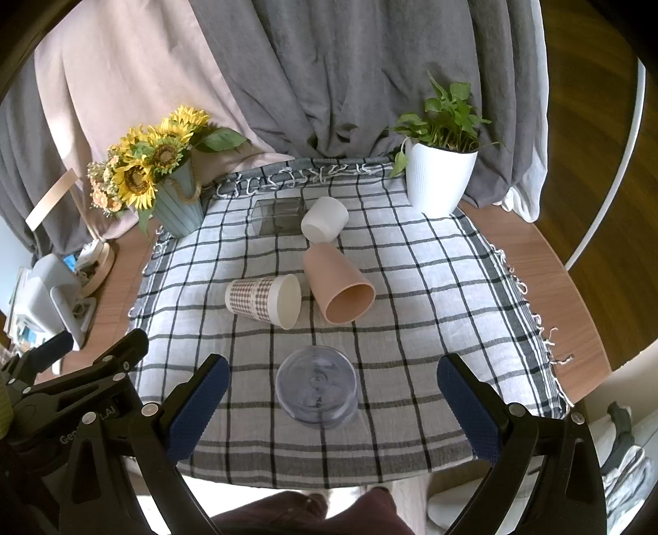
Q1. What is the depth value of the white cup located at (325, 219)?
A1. around 406 mm

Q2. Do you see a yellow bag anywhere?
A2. no

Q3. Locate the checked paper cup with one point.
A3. (263, 301)

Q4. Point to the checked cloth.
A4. (411, 296)

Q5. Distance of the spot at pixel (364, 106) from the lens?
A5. around 409 mm

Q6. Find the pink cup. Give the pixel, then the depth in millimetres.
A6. (337, 284), 304 mm

